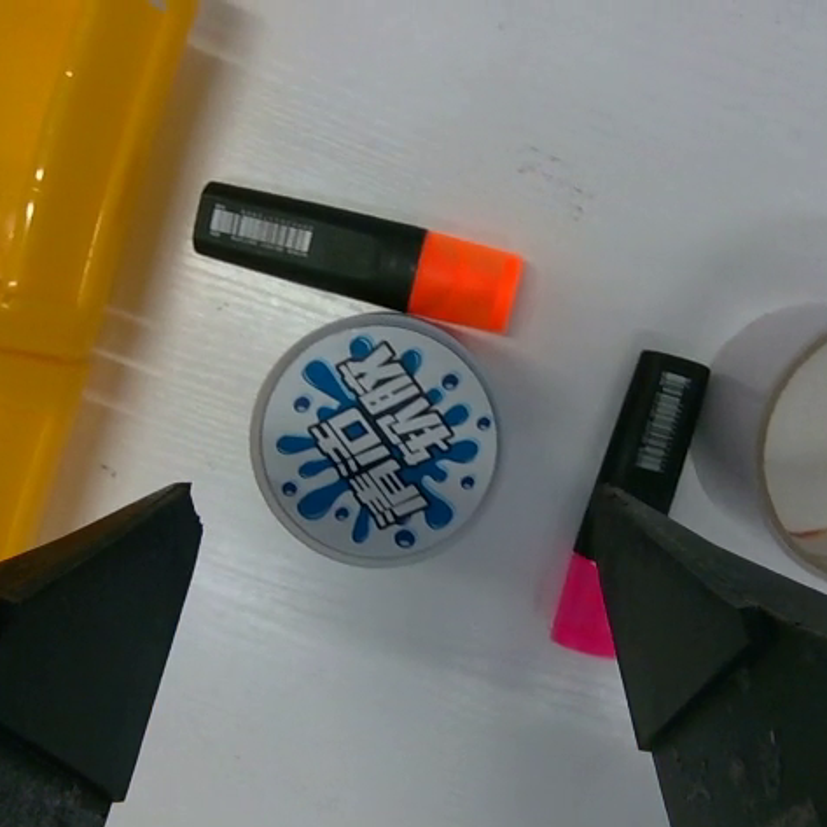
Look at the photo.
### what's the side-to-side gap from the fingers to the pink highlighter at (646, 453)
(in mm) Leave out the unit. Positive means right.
+80

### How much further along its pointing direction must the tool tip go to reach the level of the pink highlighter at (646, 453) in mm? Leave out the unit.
54

